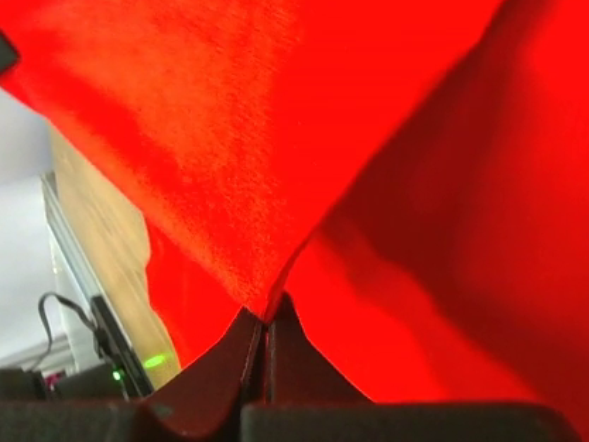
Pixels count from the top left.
> What is the depth value of the spot at (548, 12) in inches? Roughly is fine.
4 inches
> Tell me the distance from the viewpoint to the spot at (527, 256). Use inches. Roughly is fine.
5 inches
> Depth of the spot at (211, 16) from the viewer in inches? Roughly is fine.
6 inches
> Give the depth of the spot at (510, 123) relative to the camera. Use inches. Roughly is fine.
5 inches
> From the viewpoint of this shot, is the spot at (117, 218) under 30 inches away? Write 1 for yes and 0 for no.
1
> Range to the spot at (150, 335) in inches? Roughly is fine.
17 inches
> How much is the distance from the spot at (117, 218) to the spot at (527, 256) in inches? Roughly is fine.
14 inches
